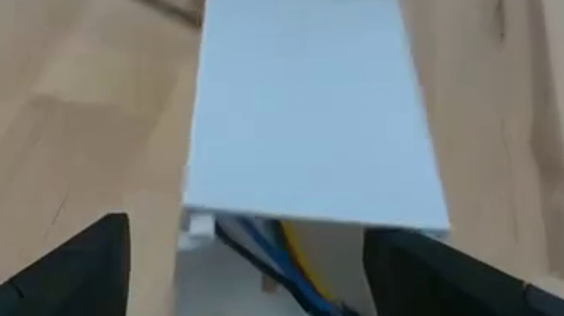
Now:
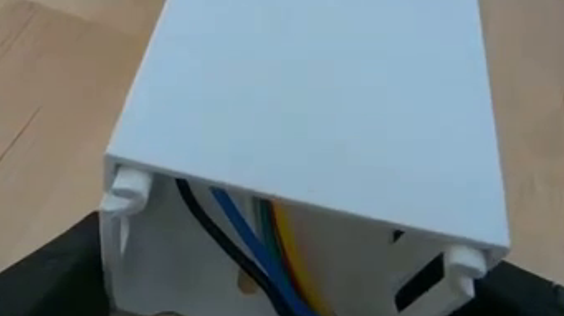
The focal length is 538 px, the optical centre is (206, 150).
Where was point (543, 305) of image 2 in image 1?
on the gripper
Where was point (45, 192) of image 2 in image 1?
hidden
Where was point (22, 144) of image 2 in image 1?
[61, 222]
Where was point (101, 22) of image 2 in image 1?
[111, 106]
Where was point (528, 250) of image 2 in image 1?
hidden
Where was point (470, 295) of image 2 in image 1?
on the gripper
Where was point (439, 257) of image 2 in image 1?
on the gripper
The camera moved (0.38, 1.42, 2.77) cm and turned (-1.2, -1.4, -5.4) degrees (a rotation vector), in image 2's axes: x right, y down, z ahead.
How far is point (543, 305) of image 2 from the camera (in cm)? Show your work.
In image 1: it moves with the camera, so can't triangulate
Depth by eye ≈ 6.9 cm
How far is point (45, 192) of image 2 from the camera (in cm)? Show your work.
In image 1: hidden, so can't triangulate
Depth by eye ≈ 11.4 cm
